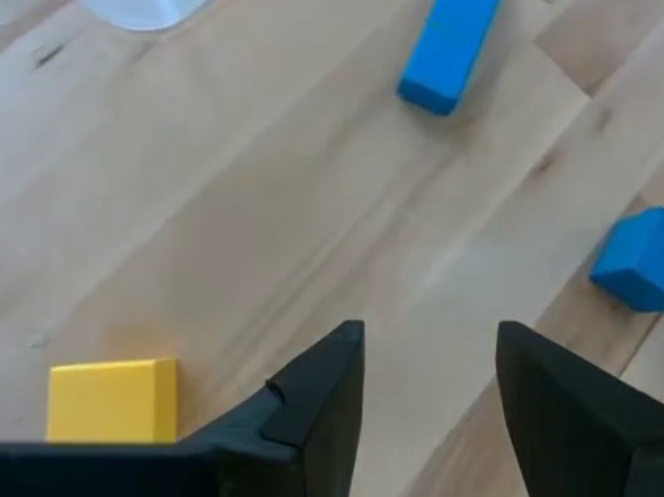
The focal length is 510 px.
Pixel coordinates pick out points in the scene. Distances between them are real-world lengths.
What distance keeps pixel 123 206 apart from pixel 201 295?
0.044 meters

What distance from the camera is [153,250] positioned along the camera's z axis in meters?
0.198

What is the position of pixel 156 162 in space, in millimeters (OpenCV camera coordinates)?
(-66, -33, 204)

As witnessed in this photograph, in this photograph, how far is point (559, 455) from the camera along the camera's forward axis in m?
0.074

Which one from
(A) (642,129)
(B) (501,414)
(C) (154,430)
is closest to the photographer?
(C) (154,430)

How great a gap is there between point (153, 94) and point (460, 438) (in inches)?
7.13

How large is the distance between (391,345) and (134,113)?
134 millimetres

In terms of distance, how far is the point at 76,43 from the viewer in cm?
20.9

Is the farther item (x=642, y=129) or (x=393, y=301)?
(x=642, y=129)

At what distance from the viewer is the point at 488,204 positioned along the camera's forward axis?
21.2 cm

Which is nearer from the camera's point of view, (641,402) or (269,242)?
(641,402)

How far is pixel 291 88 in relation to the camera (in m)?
0.213

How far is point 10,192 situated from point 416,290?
6.09 inches

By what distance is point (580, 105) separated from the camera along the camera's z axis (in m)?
0.224

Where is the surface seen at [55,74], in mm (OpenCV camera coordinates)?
(-104, -66, 207)

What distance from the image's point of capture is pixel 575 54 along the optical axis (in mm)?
228

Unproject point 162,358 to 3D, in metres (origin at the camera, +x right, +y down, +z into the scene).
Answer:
(-0.061, 0.040, 0.192)

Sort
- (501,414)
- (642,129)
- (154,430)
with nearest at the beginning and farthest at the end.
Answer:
(154,430), (501,414), (642,129)

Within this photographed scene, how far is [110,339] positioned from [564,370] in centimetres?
16.3

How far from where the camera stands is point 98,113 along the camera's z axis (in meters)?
0.205

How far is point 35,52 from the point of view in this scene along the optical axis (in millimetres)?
207

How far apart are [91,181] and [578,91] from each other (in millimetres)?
210

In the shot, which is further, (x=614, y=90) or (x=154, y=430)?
(x=614, y=90)
